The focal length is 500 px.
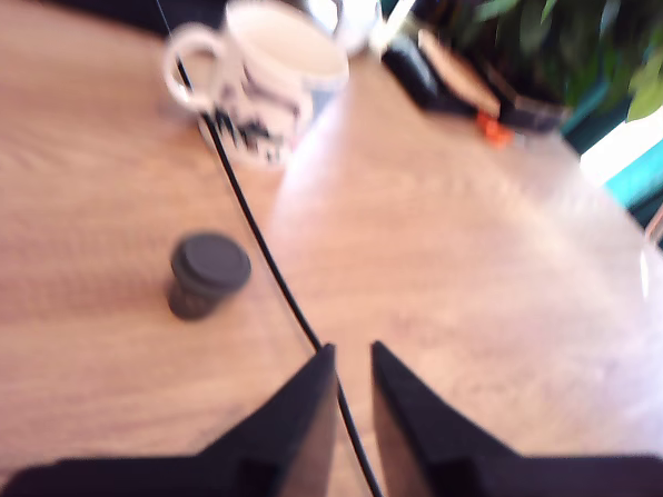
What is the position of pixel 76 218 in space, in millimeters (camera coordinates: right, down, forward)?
(-128, -15, 253)

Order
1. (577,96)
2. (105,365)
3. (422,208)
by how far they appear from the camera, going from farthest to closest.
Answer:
(577,96) → (422,208) → (105,365)

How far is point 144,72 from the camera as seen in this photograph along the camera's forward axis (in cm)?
35.7

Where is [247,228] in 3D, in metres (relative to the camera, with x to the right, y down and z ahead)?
(-0.051, -0.012, 0.305)

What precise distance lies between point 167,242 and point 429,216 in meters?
0.219

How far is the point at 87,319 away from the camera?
223 millimetres

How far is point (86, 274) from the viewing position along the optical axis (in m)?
0.237

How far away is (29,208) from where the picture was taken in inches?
9.65

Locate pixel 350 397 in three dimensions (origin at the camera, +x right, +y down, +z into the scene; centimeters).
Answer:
(1.0, 7.7, 26.1)

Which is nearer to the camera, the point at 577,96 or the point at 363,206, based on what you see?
the point at 363,206

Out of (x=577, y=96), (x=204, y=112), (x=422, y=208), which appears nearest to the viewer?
(x=204, y=112)

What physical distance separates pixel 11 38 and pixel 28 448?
10.26 inches

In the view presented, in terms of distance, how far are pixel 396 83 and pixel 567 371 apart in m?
0.343

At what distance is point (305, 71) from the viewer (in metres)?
0.349

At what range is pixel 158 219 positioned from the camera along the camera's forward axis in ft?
0.910

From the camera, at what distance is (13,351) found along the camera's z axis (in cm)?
20.1

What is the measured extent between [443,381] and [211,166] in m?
0.197

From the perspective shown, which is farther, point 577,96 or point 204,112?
point 577,96

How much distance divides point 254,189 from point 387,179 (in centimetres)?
13.0

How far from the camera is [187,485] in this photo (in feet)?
0.180

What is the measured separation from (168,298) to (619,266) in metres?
0.463

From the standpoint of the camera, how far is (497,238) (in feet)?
1.441

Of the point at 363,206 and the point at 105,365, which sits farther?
the point at 363,206
